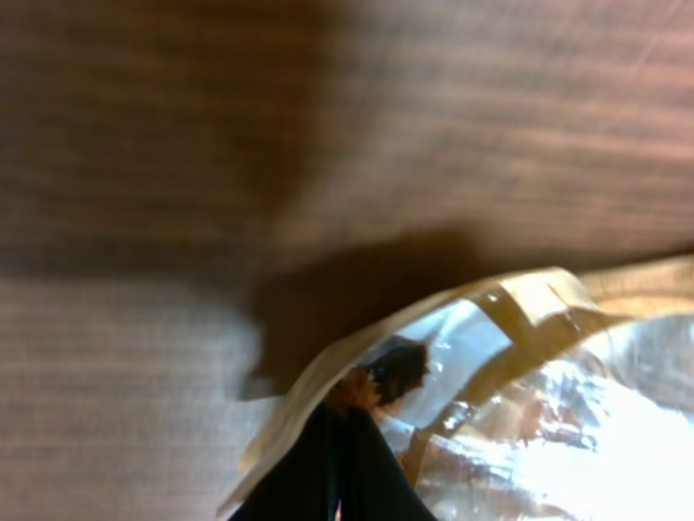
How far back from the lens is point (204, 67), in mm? 68 millimeters.
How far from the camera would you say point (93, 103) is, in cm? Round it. 7 centimeters.
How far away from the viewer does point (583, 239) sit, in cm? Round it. 9 centimeters.
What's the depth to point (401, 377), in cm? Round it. 10 centimeters.
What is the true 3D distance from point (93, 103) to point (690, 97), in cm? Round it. 10 centimeters.
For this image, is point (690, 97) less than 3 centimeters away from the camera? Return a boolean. False
